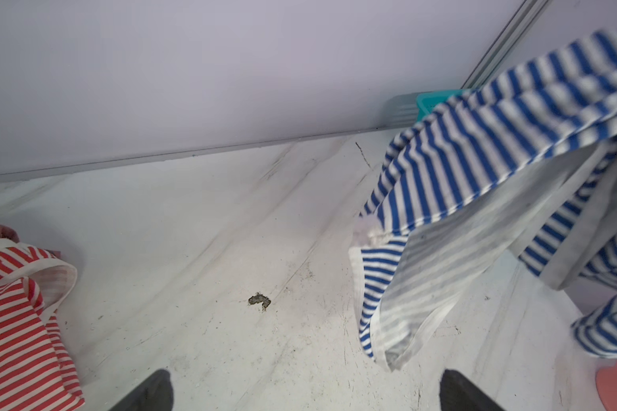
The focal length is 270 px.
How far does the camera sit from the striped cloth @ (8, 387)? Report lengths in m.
0.239m.
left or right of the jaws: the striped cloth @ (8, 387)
Left.
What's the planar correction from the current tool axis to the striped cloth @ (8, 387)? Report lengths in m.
Left by 0.269m, then down by 0.134m.
